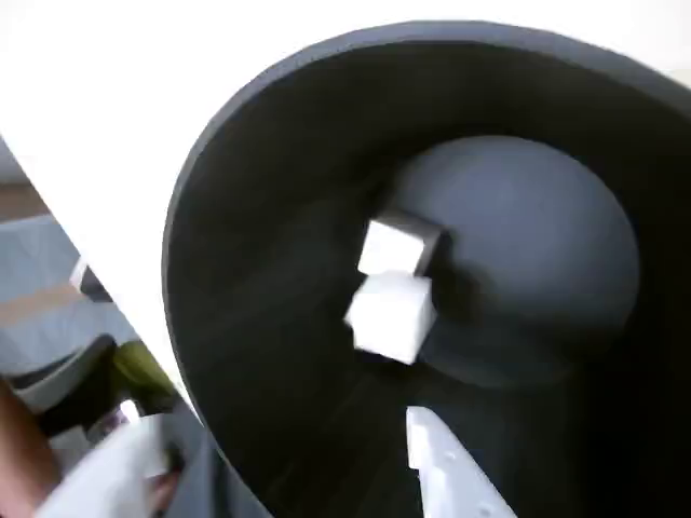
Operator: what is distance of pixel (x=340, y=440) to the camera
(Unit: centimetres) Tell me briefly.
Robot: I'd estimate 16.4 centimeters.
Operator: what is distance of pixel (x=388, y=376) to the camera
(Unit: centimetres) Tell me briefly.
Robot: I'd estimate 18.7 centimeters.
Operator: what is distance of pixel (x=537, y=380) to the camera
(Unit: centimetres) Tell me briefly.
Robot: I'd estimate 16.6 centimeters.
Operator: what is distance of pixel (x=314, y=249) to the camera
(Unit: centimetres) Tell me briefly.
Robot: I'd estimate 16.4 centimeters.
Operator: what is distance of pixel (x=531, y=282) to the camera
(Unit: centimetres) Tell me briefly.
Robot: I'd estimate 15.6 centimeters.
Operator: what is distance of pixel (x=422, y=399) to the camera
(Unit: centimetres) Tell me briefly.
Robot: I'd estimate 17.9 centimeters.
